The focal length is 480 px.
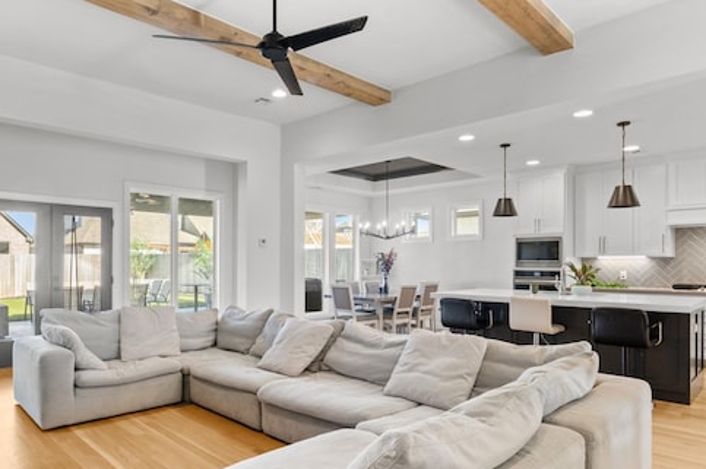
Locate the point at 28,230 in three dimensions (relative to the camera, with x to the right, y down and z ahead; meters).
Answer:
(-3.92, -0.05, 5.58)

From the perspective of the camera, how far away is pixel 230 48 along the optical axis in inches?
165

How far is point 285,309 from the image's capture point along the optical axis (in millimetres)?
6561

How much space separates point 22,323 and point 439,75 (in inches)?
218

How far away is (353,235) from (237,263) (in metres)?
4.45

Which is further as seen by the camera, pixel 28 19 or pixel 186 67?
pixel 186 67

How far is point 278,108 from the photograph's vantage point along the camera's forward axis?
19.8 ft

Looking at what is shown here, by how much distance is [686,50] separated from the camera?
144 inches

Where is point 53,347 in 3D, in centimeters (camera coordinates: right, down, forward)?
(-237, 89, 360)

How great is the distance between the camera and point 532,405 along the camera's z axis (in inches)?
69.9

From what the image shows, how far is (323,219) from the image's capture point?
1027cm

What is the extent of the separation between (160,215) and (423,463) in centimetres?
626

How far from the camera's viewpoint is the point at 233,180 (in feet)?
24.2

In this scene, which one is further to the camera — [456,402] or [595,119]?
[595,119]

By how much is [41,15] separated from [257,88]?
6.94 ft

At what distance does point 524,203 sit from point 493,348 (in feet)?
18.3

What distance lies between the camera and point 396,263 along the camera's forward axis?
1042 centimetres

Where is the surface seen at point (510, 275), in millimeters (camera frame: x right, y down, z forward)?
(2769, 740, 8657)

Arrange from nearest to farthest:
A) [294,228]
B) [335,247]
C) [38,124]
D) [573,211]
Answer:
[38,124] → [294,228] → [573,211] → [335,247]

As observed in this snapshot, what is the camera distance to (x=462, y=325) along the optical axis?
5190 millimetres

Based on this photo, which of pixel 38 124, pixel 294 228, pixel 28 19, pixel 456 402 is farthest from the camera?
pixel 294 228

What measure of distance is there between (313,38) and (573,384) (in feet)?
8.02

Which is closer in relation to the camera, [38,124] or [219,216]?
[38,124]
